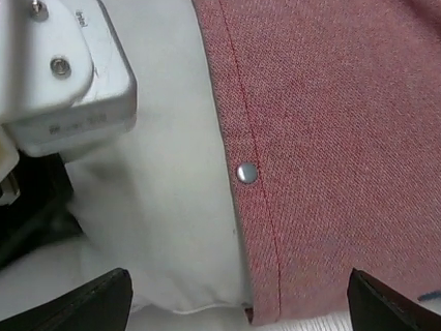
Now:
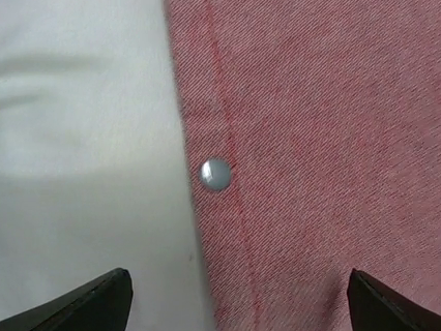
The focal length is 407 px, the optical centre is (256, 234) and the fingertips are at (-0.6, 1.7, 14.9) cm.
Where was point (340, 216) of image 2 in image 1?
[333, 197]
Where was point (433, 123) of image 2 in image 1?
[392, 133]
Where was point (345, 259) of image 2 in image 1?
[337, 224]
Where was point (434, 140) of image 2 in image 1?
[394, 144]
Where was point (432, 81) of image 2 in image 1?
[389, 105]
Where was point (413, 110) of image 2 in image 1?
[377, 124]
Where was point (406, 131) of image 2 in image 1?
[374, 139]
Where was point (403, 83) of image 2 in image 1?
[369, 107]
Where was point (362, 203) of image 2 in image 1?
[348, 188]
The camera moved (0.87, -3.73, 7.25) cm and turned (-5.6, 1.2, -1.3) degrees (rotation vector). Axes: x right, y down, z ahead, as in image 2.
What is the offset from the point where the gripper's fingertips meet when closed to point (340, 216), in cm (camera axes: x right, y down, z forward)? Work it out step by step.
Same point in image 1: (333, 197)
Lens distortion: small
With the camera's turn undone = (333, 197) rotated by (5.6, -1.2, 1.3) degrees = (326, 158)
Shift in y = 158 − 216 = -58 px
Pixels from centre = 158 − 234 = -76 px
Depth = (focal length × move down − pixels from centre × move ahead) / shift = (407 × (-3.73) − (-76) × 7.25) / (-58) = (-1518.11 − (-551)) / (-58) = -967.11 / (-58) = 16.7 cm
Right of the camera = (x − centre x) × depth / focal length = (340 − 256) × 16.7 / 407 = 3.4 cm
Down from the camera = (y − centre y) × depth / focal length = (216 − 234) × 16.7 / 407 = -0.7 cm
Offset = (right, down, depth) − fingertips = (3.4, -0.7, 16.7) − (-0.6, 1.7, 14.9) = (4.0, -2.4, 1.8) cm
Would the fingertips close on that exact spot? no
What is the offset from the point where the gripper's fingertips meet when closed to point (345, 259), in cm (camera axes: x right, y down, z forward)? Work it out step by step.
Same point in image 1: (337, 224)
Lens distortion: small
With the camera's turn undone = (337, 224) rotated by (5.6, -1.2, 1.3) degrees = (329, 186)
Shift in y = 186 − 259 = -73 px
Pixels from centre = 186 − 234 = -48 px
Depth = (focal length × move down − pixels from centre × move ahead) / shift = (407 × (-3.73) − (-48) × 7.25) / (-73) = (-1518.11 − (-348)) / (-73) = -1170.11 / (-73) = 16.0 cm
Right of the camera = (x − centre x) × depth / focal length = (345 − 256) × 16.0 / 407 = 3.5 cm
Down from the camera = (y − centre y) × depth / focal length = (259 − 234) × 16.0 / 407 = 1.0 cm
Offset = (right, down, depth) − fingertips = (3.5, 1.0, 16.0) − (-0.6, 1.7, 14.9) = (4.1, -0.7, 1.1) cm
Would the fingertips close on that exact spot? maybe
